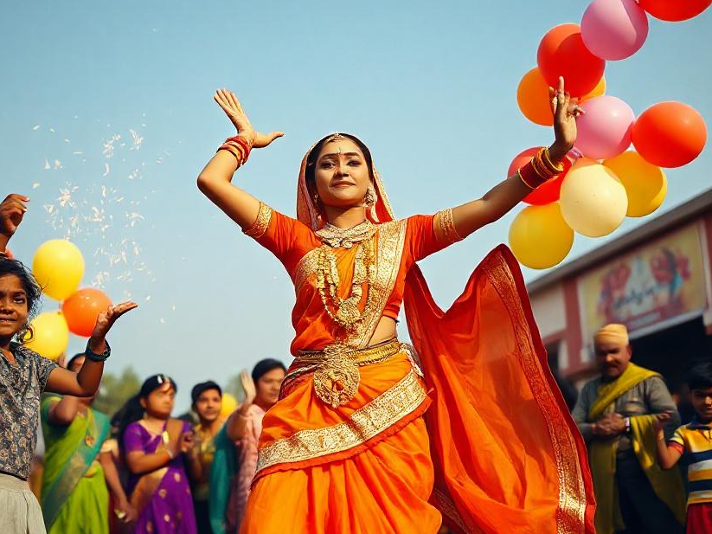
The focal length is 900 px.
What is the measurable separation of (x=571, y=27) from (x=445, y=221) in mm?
1954

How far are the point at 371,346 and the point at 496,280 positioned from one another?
0.71 m

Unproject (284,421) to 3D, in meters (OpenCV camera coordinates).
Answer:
(-0.26, 0.56, 3.27)

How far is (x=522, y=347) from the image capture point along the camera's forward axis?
375 cm

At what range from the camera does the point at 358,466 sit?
10.5ft

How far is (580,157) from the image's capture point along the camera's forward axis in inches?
198

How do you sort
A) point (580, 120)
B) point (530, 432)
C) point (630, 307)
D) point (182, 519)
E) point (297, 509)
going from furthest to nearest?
point (630, 307)
point (182, 519)
point (580, 120)
point (530, 432)
point (297, 509)

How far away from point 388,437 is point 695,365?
2.90 meters

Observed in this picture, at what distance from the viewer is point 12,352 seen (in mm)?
3692

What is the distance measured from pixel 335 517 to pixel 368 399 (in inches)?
17.8

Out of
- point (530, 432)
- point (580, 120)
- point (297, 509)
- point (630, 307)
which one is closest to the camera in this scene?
point (297, 509)

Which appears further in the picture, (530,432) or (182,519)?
(182,519)

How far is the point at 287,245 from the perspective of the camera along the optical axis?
3639 mm

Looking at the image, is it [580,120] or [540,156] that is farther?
[580,120]

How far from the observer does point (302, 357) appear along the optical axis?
137 inches

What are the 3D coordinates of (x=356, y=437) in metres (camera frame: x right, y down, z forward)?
(0.00, 0.62, 3.24)

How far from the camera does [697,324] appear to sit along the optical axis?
40.0 feet

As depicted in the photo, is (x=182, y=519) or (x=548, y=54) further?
(x=182, y=519)

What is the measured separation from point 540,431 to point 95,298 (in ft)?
14.3

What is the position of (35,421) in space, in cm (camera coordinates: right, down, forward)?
(-129, 62, 359)

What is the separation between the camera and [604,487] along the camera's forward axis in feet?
19.7

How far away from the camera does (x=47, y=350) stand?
6.63 m

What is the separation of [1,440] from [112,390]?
48.3 metres
